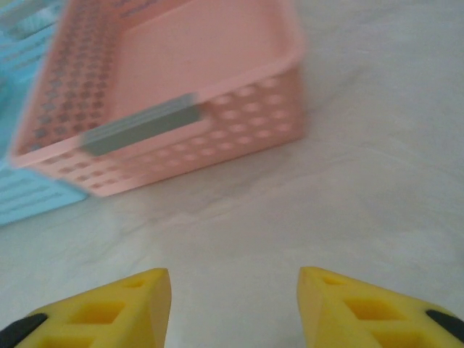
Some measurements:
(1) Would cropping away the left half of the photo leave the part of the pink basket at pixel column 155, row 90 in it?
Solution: No.
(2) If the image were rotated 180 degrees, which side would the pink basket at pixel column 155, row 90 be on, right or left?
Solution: Right.
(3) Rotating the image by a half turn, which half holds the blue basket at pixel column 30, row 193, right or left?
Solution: Right.
